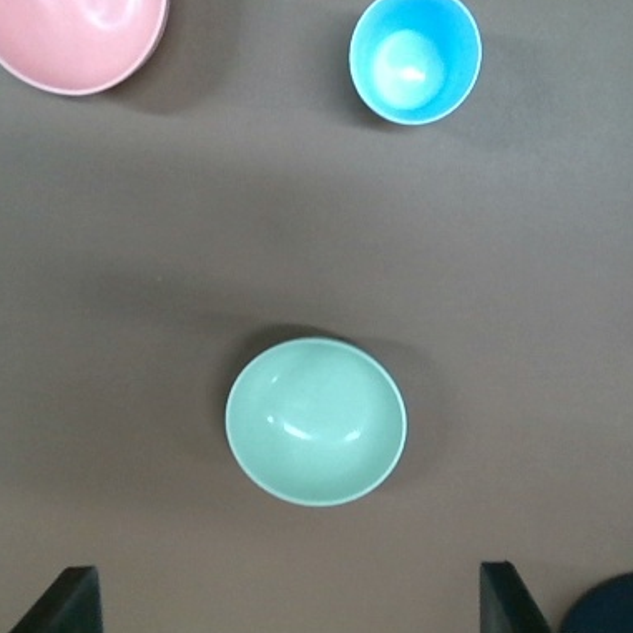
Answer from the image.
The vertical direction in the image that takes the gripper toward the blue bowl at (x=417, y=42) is up.
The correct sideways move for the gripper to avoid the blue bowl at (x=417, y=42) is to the left.
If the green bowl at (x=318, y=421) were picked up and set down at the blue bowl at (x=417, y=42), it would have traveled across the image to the right.
